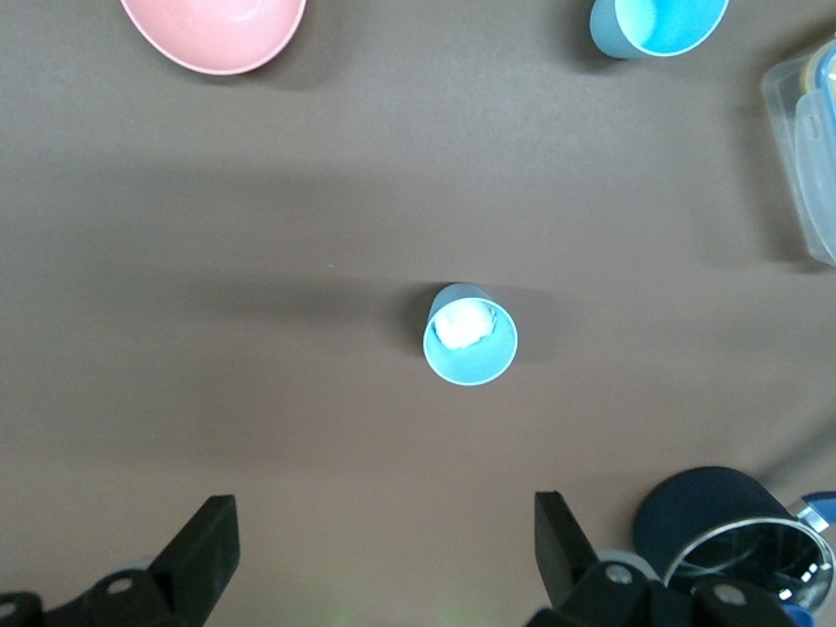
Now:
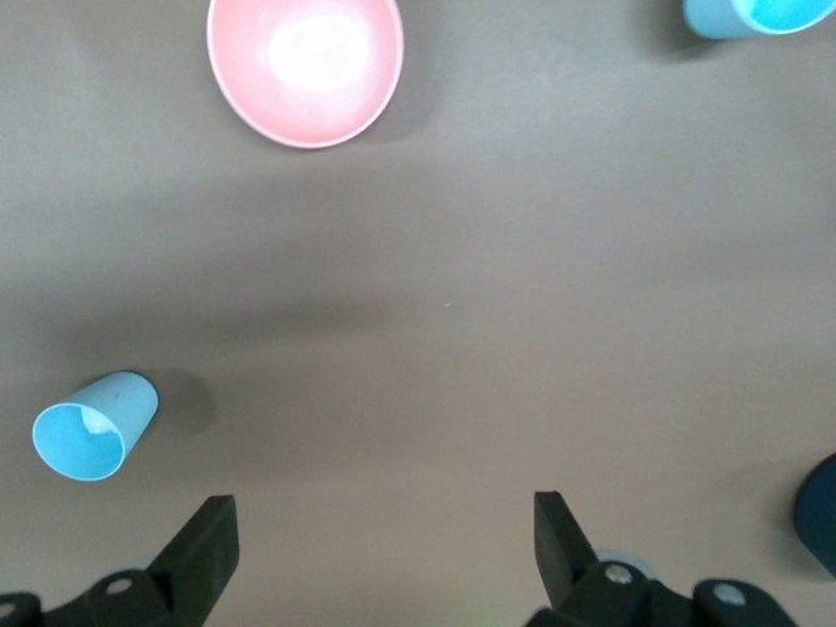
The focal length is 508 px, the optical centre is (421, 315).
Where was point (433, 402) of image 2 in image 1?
[109, 330]
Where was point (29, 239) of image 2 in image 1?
out of view
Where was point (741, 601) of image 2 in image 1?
on the gripper
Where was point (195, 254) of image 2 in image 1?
out of view
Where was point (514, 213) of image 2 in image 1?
[159, 208]
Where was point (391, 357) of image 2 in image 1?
[78, 292]
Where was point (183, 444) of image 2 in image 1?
out of view
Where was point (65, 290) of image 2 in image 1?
out of view
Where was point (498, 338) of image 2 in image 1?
[152, 291]
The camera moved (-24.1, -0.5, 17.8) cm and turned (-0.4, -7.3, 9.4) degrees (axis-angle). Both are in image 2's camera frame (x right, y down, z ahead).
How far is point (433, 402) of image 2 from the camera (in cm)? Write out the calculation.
Same point in image 1: (109, 330)
Lens distortion: small
Corrected for the turn = (109, 330) rotated by (0.4, 7.3, -9.4) degrees = (198, 368)
Shift in x = 198 - 433 = -235 px
Pixels from centre = 198 - 421 = -223 px
Depth = (focal length * move right - pixels from centre * move ahead) / shift = (508 * (-24.1) - (-223) * 17.8) / (-235) = (-12242.8 - (-3969.4)) / (-235) = -8273.4 / (-235) = 35.2 cm
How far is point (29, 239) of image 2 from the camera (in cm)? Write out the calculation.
Same point in image 1: out of view, so can't triangulate
Depth ≈ 31.8 cm
